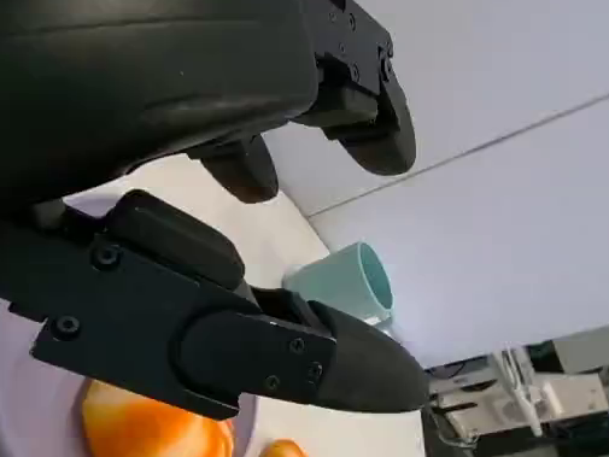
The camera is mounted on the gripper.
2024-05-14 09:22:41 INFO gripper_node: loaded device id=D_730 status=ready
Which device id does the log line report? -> The log line reports device id D_730.
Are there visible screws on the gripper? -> Yes, there are several.
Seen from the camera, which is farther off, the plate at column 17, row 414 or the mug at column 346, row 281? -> For the plate at column 17, row 414 versus the mug at column 346, row 281, the deeper object is the mug.
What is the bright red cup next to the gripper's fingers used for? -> The cup is pale teal, not red.
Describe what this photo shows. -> A black robotic gripper with several fingers reaches in from the left over a pale surface. Below it is a light purple dish with a rounded orange and cream item on it, and a pale teal cup lies beyond the fingers. A plain white surface fills the upper right, and some cluttered equipment is visible in the lower right corner.
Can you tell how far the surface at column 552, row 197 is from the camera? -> From where the picture was taken, the surface at column 552, row 197 is about 553 mm away.
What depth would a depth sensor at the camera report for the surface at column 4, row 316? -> The estimated depth of the surface at column 4, row 316 from the camera is 233 mm.
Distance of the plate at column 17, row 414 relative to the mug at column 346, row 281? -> The real-world distance between the mug at column 346, row 281 and the plate at column 17, row 414 is approximately 303 mm.
